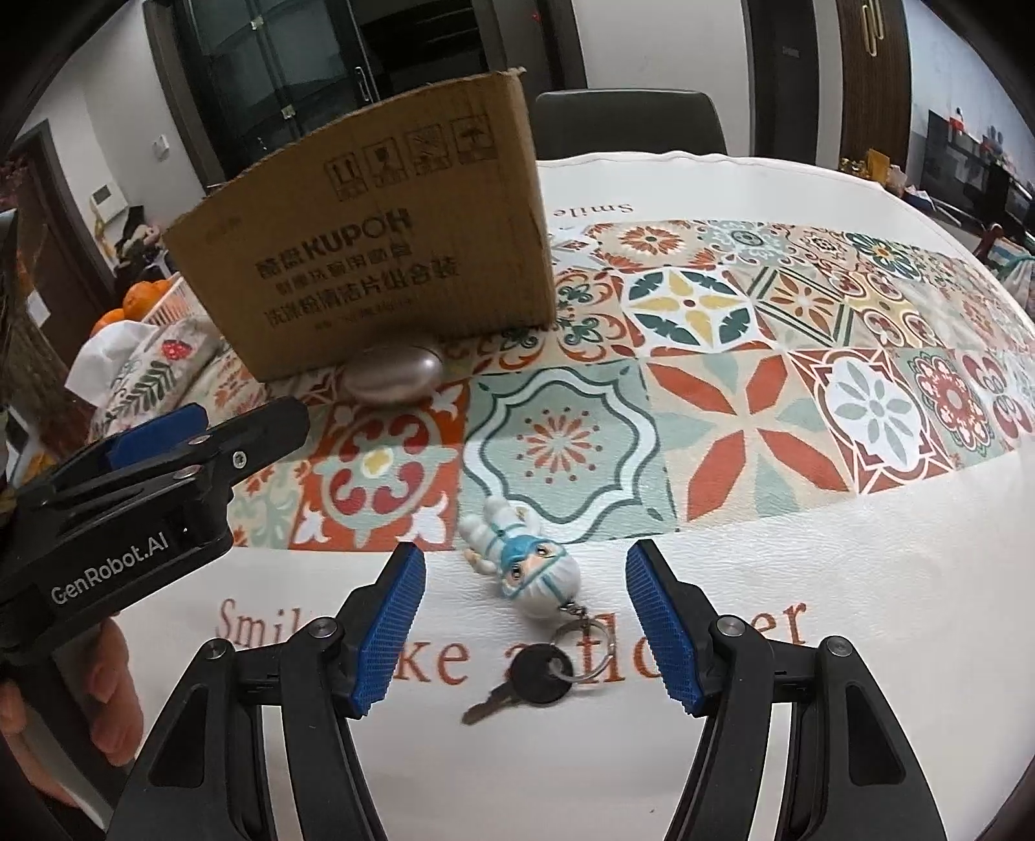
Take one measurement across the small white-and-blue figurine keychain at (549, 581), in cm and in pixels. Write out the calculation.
Physical span ≈ 2.5 cm
Opposite edges: (515, 607), (576, 561)
Apparent span = sqrt((576 - 515)^2 + (607 - 561)^2) = 76 px
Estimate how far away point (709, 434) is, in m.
0.168
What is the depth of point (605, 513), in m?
0.156
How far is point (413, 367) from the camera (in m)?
0.197
